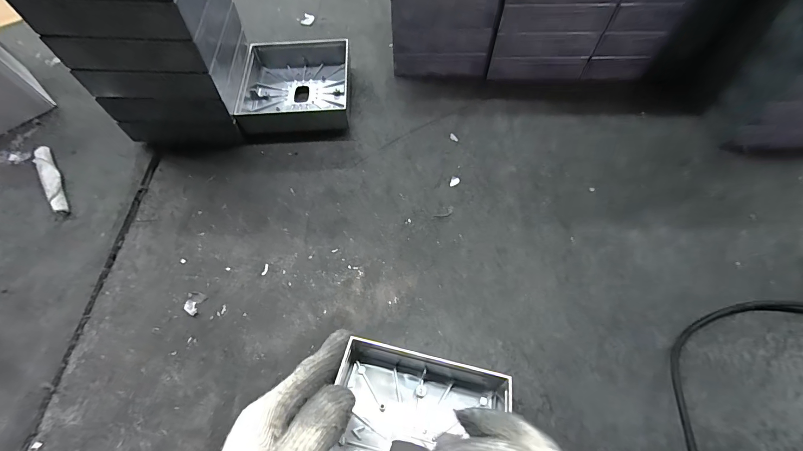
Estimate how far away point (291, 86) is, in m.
0.43
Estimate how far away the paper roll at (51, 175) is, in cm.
39.5
